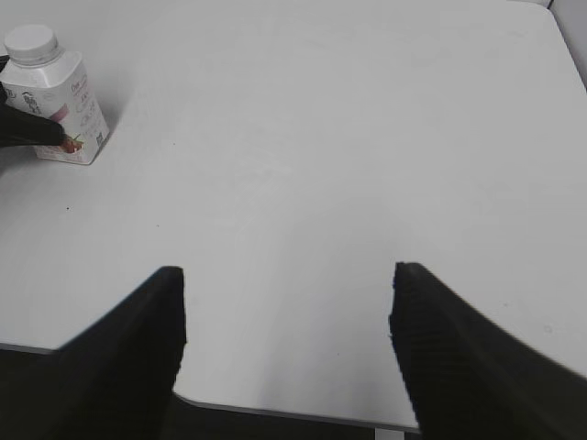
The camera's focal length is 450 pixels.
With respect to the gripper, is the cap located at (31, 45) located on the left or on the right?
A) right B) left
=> B
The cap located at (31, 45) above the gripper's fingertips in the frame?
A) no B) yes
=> B
